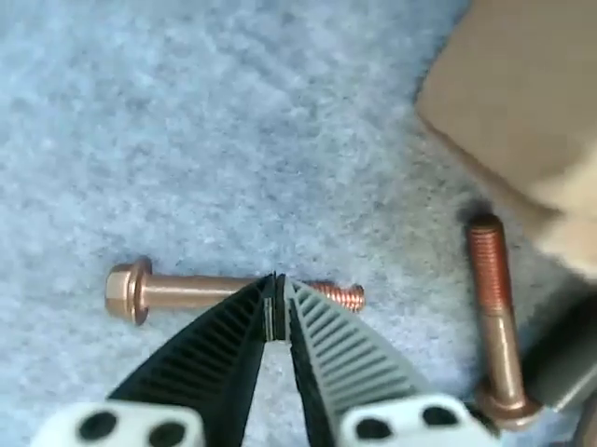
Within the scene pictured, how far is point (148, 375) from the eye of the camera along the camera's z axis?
0.287 feet

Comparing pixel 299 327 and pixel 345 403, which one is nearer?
pixel 345 403

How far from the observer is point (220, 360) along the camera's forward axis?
0.304 feet

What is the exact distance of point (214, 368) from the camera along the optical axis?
90mm

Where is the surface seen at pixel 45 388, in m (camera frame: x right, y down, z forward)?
(-0.110, 0.076, 0.190)

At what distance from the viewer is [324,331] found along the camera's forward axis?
0.099 metres

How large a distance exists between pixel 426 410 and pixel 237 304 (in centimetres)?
5.4

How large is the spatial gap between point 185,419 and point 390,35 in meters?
0.112

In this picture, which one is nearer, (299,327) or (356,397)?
(356,397)

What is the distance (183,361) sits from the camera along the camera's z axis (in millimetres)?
92

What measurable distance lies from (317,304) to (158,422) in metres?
0.050

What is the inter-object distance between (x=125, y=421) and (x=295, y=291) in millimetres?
55

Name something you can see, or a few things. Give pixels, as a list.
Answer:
- copper bolt (187, 291)

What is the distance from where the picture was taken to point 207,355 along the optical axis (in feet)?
0.308

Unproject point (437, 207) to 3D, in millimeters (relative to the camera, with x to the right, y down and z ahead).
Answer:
(52, -4, 150)

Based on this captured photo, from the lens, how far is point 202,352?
0.095 metres

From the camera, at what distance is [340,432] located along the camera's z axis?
0.071 metres
